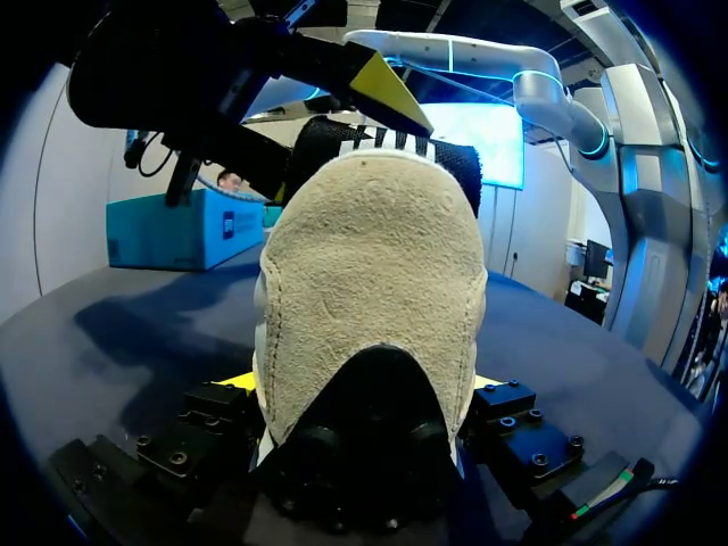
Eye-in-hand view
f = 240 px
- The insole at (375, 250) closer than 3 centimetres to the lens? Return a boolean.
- False
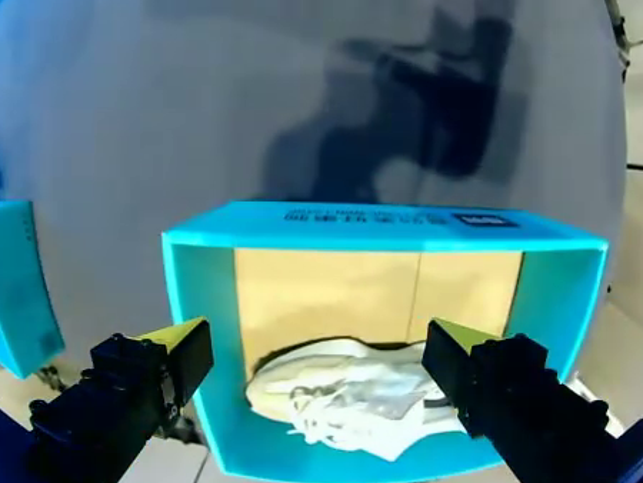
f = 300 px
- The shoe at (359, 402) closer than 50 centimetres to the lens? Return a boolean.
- True
